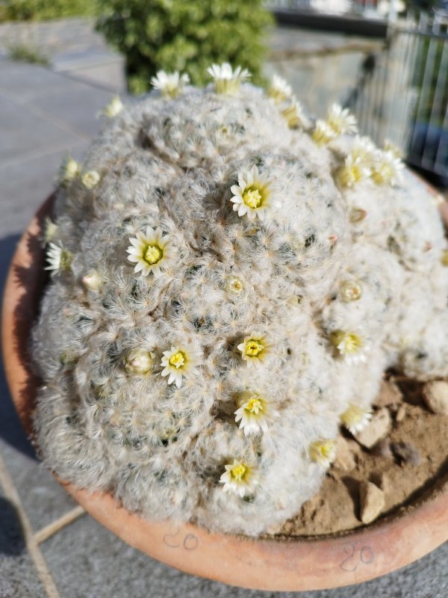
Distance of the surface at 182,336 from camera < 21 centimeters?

Nope

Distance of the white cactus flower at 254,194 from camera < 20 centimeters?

Nope

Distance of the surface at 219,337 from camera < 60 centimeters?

Yep

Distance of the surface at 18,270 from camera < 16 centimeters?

Nope

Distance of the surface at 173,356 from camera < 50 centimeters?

Yep

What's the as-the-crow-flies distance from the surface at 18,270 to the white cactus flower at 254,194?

About 12.5 centimeters

